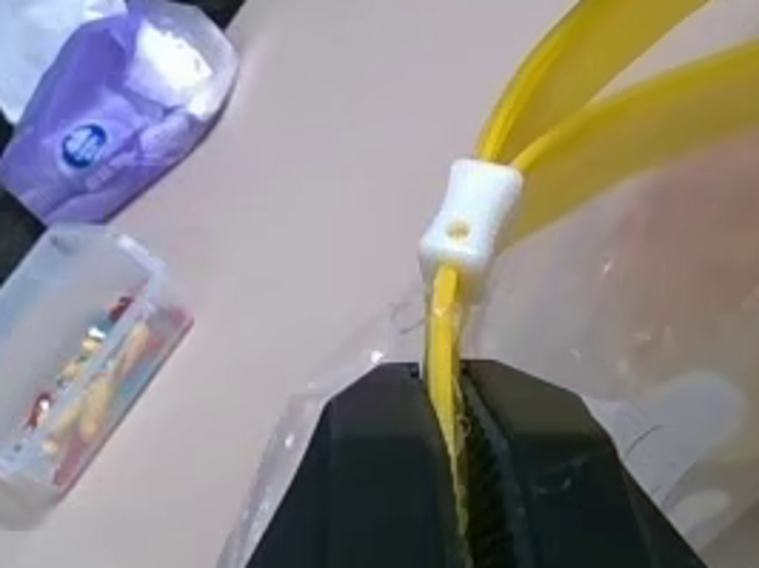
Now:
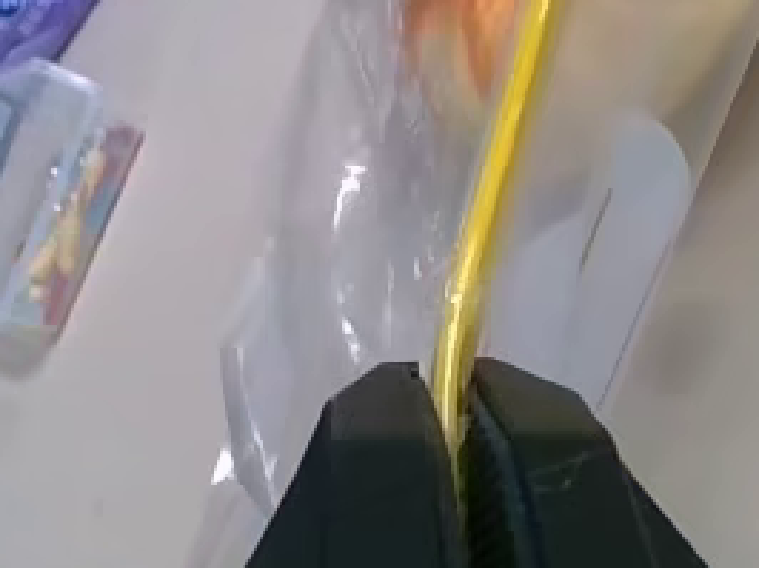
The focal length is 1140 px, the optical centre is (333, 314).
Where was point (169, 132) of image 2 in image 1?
[221, 325]
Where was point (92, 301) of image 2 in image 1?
[110, 474]
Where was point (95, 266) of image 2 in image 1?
[117, 437]
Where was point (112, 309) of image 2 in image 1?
[133, 491]
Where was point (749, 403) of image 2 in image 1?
out of view
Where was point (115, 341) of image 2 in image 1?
[132, 525]
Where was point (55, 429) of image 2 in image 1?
out of view
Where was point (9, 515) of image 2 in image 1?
out of view
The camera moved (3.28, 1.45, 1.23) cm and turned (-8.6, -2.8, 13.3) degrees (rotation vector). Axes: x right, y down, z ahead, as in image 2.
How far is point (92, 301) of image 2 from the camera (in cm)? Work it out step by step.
Same point in image 1: (110, 474)
Lens distortion: small
Without the rotation = (110, 474) rotated by (8.6, 2.8, -13.3) degrees = (192, 342)
Disparity in x = 192 − 92 = 100 px
Pixels from centre = 192 − 333 = -141 px
Depth = (focal length × move right − pixels from centre × move ahead) ÷ disparity = (1140 × 3.28 − (-141) × 1.23) ÷ 100 = (3739.2 − (-173.43)) ÷ 100 = 3912.63 ÷ 100 = 39.1 cm
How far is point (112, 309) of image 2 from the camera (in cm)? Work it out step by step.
Same point in image 1: (133, 491)
Lens distortion: small
Without the rotation = (133, 491) rotated by (8.6, 2.8, -13.3) degrees = (217, 353)
Disparity in x = 217 − 112 = 105 px
Pixels from centre = 217 − 333 = -116 px
Depth = (focal length × move right − pixels from centre × move ahead) ÷ disparity = (1140 × 3.28 − (-116) × 1.23) ÷ 105 = (3739.2 − (-142.68)) ÷ 105 = 3881.88 ÷ 105 = 37.0 cm
